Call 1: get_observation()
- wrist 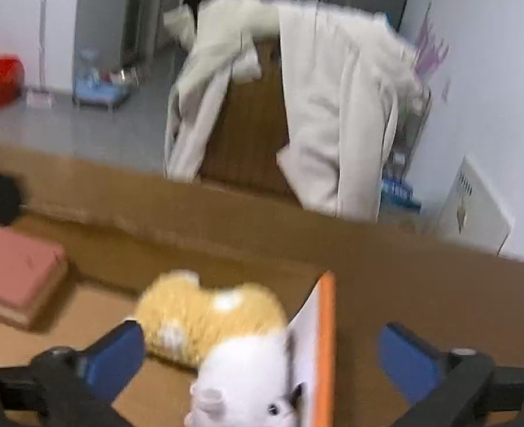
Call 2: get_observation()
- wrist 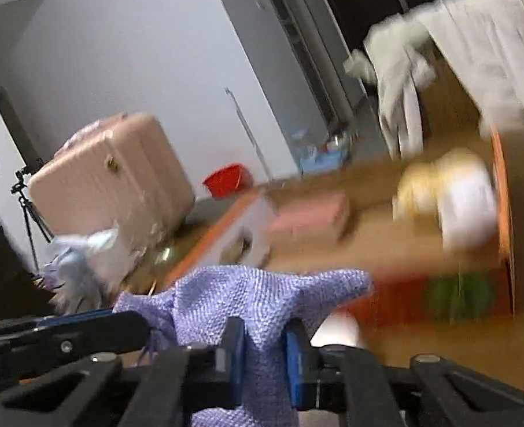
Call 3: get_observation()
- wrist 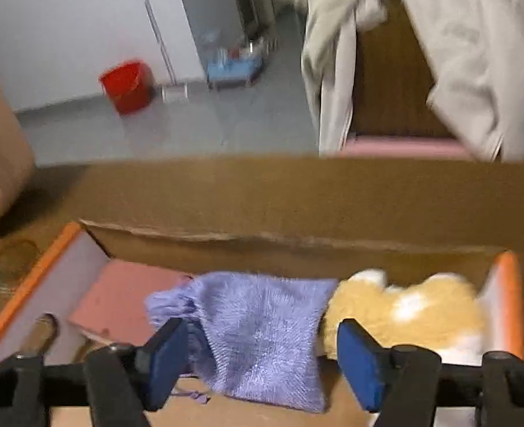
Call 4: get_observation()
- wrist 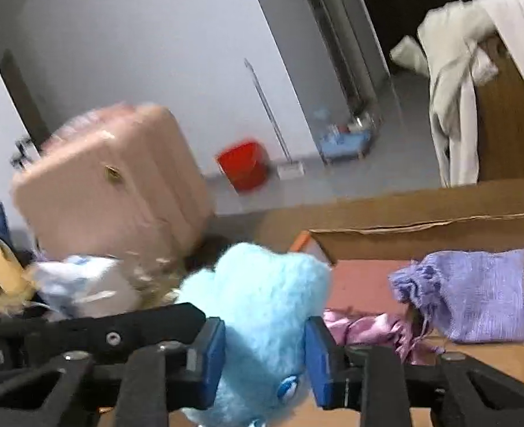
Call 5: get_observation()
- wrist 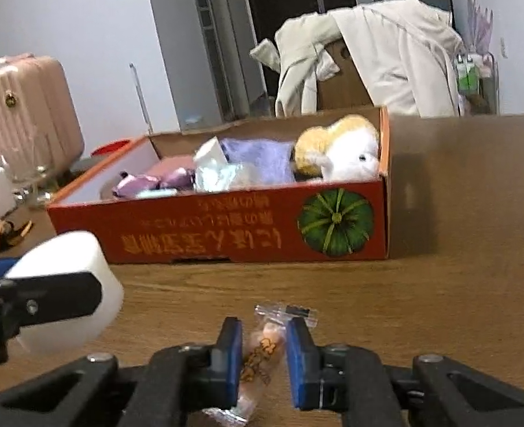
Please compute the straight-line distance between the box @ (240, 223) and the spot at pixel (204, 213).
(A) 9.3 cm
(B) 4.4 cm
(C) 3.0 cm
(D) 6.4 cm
C
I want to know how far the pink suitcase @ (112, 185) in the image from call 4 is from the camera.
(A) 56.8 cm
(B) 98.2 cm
A
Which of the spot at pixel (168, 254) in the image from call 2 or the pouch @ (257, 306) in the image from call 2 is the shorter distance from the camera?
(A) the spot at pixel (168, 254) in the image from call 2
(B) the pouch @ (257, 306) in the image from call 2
B
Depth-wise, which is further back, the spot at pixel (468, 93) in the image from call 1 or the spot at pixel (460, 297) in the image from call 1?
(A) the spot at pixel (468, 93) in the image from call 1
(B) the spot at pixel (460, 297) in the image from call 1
A
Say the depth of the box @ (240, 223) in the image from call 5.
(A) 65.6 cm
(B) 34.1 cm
B
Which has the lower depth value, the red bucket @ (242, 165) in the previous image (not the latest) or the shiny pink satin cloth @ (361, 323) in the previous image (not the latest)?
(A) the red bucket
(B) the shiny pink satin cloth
B
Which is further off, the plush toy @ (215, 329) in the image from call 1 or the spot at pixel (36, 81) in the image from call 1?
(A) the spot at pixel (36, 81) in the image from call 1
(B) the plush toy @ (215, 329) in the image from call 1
A
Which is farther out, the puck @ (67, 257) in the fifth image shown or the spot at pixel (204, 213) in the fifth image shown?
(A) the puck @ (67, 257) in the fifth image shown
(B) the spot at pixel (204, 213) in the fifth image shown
B
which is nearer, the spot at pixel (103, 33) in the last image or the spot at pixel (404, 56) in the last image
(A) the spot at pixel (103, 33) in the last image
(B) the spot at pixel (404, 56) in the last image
B
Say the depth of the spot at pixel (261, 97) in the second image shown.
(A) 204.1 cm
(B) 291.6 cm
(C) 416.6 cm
B
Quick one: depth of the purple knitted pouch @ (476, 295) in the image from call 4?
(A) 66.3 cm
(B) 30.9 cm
B
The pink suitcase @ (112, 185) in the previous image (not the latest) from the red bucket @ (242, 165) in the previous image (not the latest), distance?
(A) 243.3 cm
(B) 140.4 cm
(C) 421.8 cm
A
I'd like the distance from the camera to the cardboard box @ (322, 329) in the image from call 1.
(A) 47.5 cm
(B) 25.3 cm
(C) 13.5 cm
B
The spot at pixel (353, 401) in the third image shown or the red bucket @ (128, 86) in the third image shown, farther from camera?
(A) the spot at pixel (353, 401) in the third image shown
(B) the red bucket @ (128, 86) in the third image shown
B
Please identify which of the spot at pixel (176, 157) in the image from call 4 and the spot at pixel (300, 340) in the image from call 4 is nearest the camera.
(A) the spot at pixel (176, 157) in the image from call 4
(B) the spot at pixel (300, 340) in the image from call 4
B
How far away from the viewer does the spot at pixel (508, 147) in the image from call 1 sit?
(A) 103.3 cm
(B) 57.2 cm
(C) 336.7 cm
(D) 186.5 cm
A
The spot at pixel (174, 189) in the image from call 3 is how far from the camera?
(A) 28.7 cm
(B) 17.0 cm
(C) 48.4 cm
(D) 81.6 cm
C
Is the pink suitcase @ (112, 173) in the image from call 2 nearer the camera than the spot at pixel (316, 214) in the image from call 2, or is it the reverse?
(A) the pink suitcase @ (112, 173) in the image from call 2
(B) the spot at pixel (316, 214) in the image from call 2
B
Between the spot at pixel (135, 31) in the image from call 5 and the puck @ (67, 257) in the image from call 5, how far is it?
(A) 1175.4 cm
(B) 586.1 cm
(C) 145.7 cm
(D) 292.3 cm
D
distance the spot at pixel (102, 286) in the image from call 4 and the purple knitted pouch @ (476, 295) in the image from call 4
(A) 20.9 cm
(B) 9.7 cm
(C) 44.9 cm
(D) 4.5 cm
C
